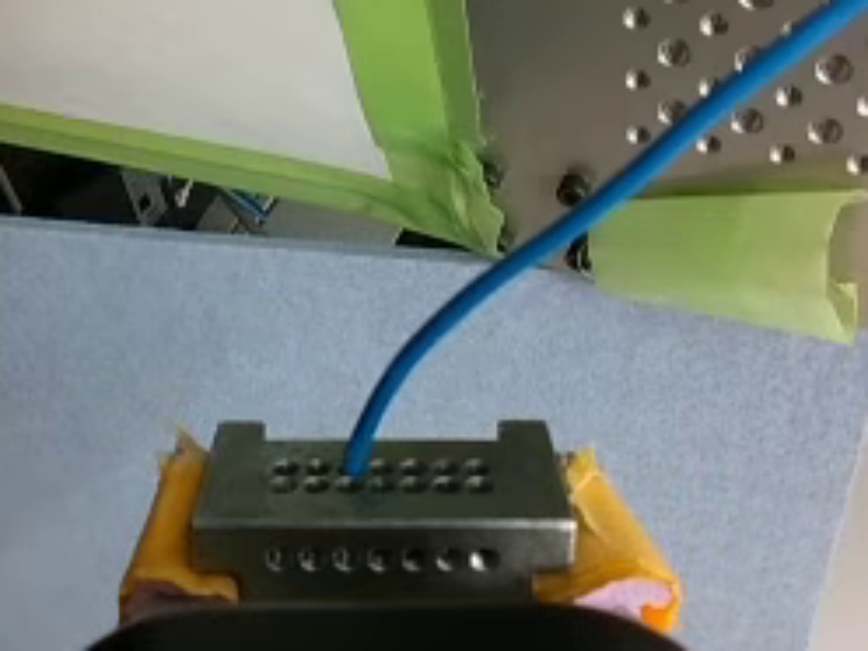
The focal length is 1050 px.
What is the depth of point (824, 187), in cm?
29.7
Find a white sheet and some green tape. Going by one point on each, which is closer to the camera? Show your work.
White sheet: pixel (127, 8), depth ~ 37.0 cm
Green tape: pixel (715, 253), depth ~ 32.1 cm
Compare the depths: 32.1 < 37.0
Closer to the camera: green tape
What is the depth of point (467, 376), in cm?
43.0
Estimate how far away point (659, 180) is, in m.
0.323
